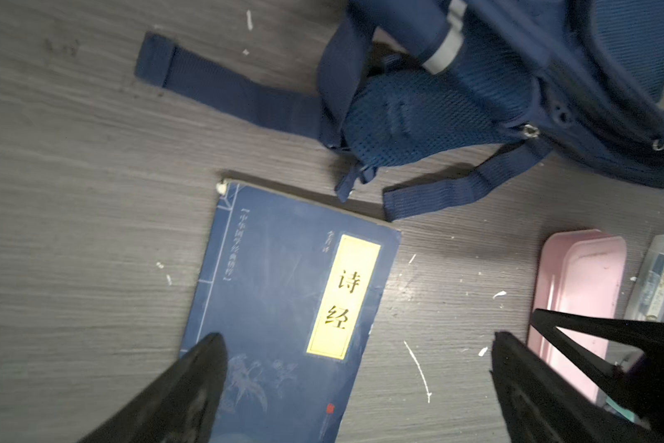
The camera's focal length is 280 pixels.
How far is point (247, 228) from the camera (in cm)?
18.2
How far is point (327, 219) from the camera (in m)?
0.195
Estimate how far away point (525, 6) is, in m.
0.174
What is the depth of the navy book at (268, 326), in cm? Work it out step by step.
Actual size ≈ 12.7 cm
Endpoints: (191, 304), (363, 353)
Size in the image = √((363 - 191)² + (353 - 304)²) = 179 px
Depth = focal length · actual size / size in the image = 280 · 12.7 / 179 = 19.9 cm
